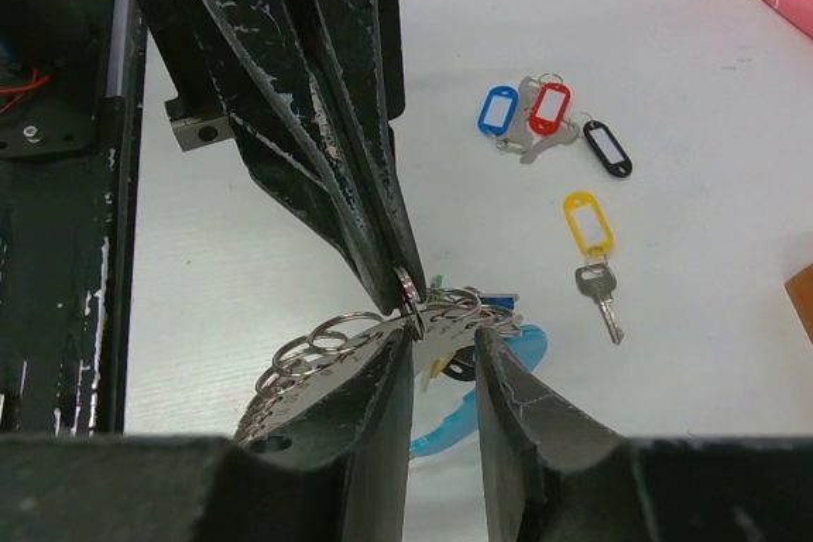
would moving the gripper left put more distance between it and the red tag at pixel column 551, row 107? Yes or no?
Yes.
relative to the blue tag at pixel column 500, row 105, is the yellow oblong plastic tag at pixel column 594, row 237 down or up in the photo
down
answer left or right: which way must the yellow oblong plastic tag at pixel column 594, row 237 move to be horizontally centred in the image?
left
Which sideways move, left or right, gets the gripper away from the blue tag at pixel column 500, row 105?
left
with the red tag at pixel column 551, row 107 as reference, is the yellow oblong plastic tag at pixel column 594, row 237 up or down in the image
down
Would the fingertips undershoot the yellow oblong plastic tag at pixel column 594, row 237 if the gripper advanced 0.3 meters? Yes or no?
No.
